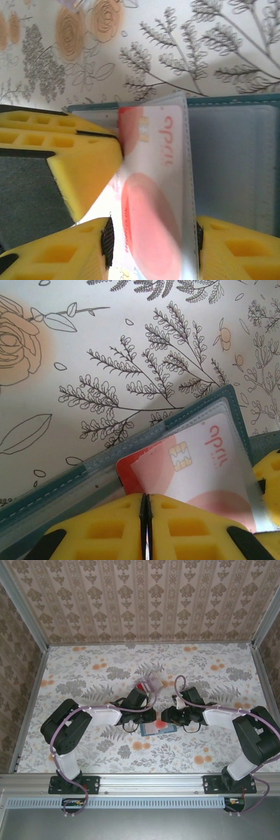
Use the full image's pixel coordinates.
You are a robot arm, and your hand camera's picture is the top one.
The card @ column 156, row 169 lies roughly one inch from the fingertips.
